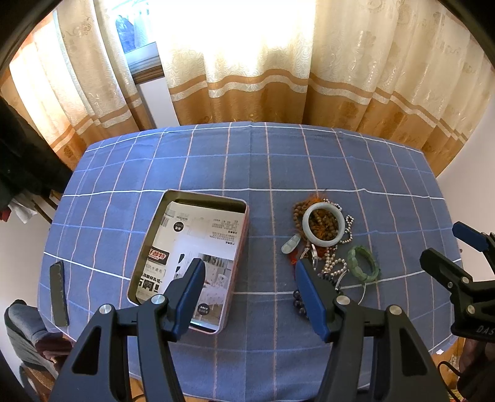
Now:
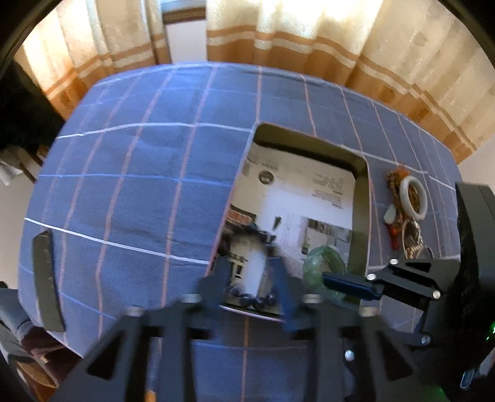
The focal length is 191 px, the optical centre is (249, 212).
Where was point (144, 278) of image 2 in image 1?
[111, 290]
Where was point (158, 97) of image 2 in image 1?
[123, 168]
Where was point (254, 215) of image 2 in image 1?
[168, 253]
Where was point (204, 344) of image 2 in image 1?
hidden
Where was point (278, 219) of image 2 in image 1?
[183, 255]
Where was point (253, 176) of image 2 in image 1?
[169, 226]
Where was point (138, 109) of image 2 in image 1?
[111, 179]
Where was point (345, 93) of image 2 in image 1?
[270, 131]
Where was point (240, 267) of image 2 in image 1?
[157, 285]
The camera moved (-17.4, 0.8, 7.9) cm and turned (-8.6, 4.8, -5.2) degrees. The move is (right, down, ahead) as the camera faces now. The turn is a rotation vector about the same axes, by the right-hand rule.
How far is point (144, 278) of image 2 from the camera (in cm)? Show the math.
In image 1: (111, 290)
Lens distortion: too large to triangulate
Depth by eye ≈ 17.8 cm
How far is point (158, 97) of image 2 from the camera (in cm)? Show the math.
In image 1: (123, 168)
Lens distortion: too large to triangulate
Depth by eye ≈ 26.6 cm
